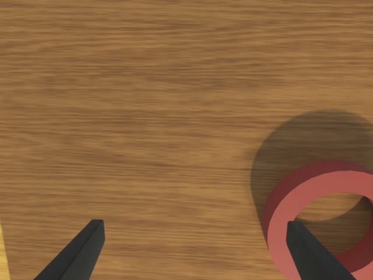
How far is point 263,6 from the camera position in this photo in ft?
0.704

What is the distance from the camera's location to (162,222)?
26.8 centimetres

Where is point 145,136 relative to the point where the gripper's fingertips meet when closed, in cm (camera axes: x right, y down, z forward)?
(-3.8, -4.6, 10.3)

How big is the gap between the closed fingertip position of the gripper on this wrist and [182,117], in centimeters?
11.6

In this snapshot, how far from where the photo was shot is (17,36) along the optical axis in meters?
0.229

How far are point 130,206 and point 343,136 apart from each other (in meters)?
0.188

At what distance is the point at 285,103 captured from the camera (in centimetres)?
23.3

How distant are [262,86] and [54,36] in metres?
0.164

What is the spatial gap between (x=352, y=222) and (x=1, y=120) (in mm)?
311

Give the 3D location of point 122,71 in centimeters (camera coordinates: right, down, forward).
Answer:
(-5.0, -5.3, 23.2)

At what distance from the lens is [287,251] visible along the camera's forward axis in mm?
242

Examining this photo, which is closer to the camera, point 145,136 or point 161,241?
point 145,136

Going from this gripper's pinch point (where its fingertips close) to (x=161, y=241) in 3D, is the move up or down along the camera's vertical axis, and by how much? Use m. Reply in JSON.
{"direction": "down", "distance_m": 0.050}

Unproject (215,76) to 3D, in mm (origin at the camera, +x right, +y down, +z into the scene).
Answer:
(23, -49, 230)

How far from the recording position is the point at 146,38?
0.737ft

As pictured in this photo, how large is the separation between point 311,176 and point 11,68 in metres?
0.248

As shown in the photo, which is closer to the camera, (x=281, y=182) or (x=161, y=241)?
(x=281, y=182)

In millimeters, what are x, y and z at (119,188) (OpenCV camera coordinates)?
(-59, 42, 260)

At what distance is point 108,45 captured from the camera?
22.7cm

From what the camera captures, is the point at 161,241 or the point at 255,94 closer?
the point at 255,94

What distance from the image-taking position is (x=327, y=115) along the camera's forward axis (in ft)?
0.768

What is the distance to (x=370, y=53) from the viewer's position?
0.721ft

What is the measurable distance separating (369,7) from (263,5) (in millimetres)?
75

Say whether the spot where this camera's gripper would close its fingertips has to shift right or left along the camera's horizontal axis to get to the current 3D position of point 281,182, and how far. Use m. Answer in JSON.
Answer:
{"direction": "right", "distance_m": 0.075}

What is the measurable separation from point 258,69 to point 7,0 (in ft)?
0.639
